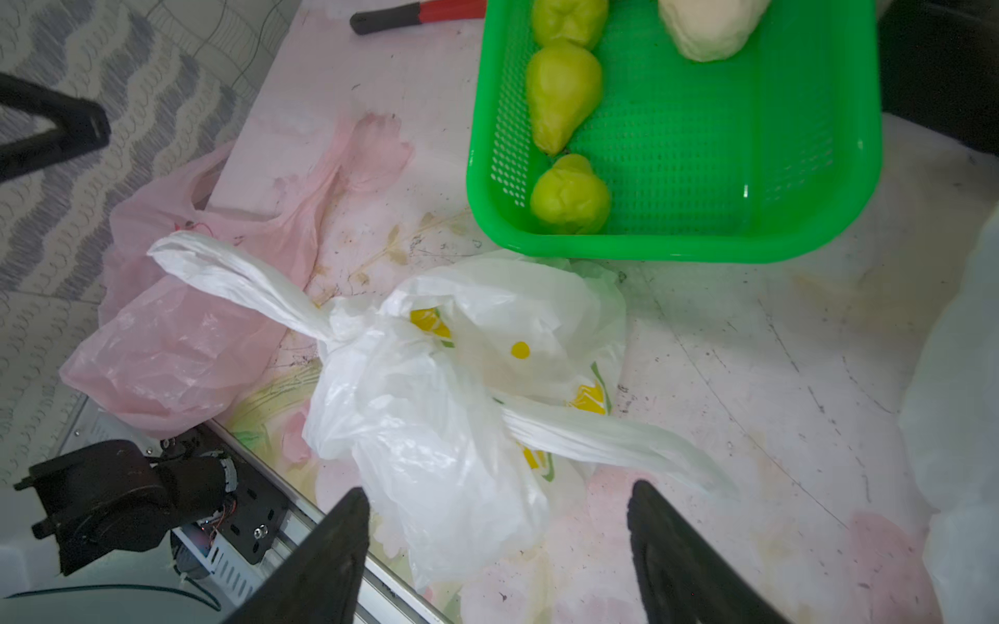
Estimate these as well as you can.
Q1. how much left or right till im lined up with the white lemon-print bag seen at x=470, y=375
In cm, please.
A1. Compared with the fingertips, the white lemon-print bag seen at x=470, y=375 sits off to the side by 1.3 cm left.

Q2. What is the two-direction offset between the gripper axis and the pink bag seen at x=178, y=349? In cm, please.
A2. To center the pink bag seen at x=178, y=349 on the tool axis, the gripper moves 30.6 cm left and 9.7 cm down.

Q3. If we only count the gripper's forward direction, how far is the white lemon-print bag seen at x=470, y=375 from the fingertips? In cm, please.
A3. Ignoring sideways offset, the white lemon-print bag seen at x=470, y=375 is ahead of the fingertips along the gripper's axis by 7.6 cm.

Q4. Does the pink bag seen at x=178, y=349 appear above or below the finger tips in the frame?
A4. In the frame, the pink bag seen at x=178, y=349 is above the finger tips.

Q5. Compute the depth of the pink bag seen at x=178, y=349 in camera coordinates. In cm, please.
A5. From where the picture was taken, the pink bag seen at x=178, y=349 is about 33.4 cm away.

